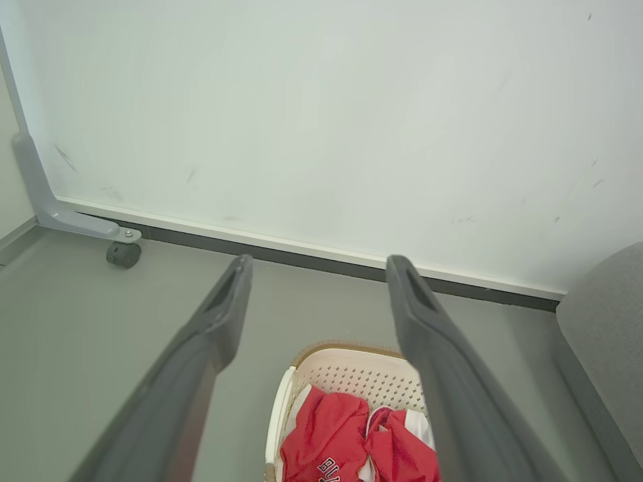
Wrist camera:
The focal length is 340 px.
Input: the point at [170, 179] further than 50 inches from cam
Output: no
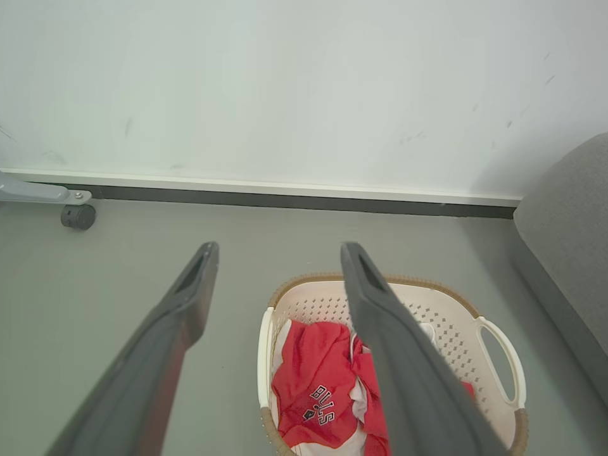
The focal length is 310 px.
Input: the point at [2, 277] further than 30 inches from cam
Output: no
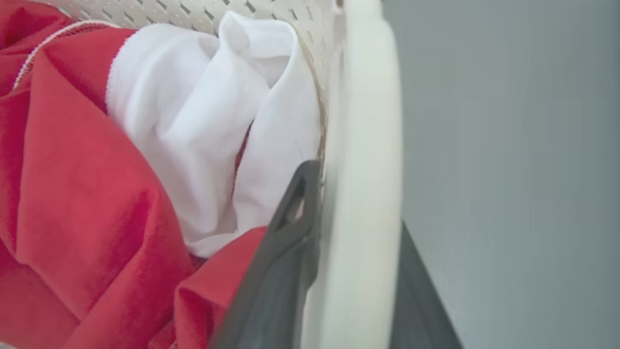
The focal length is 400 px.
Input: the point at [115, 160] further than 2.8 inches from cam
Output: yes
